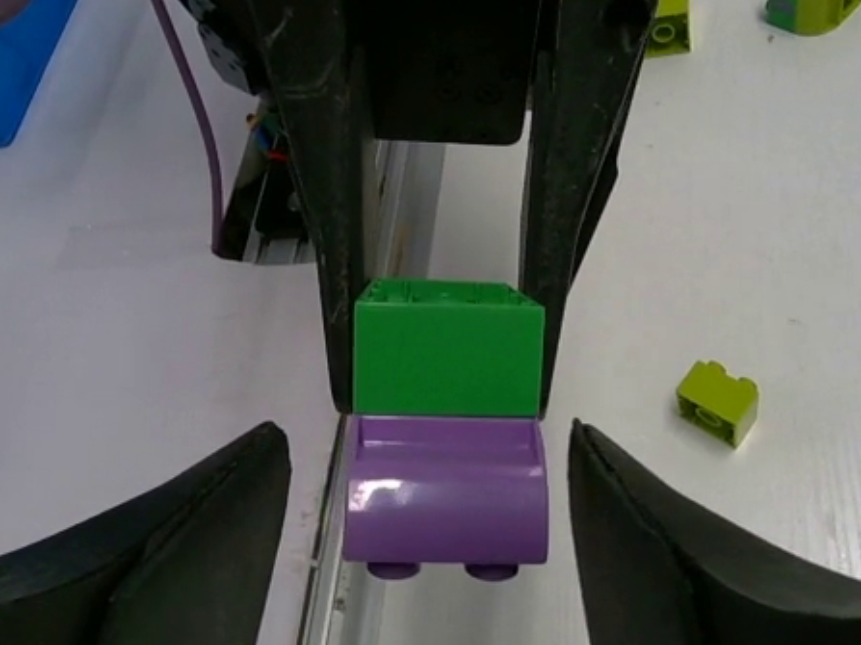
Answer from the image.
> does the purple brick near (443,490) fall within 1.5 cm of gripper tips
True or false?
False
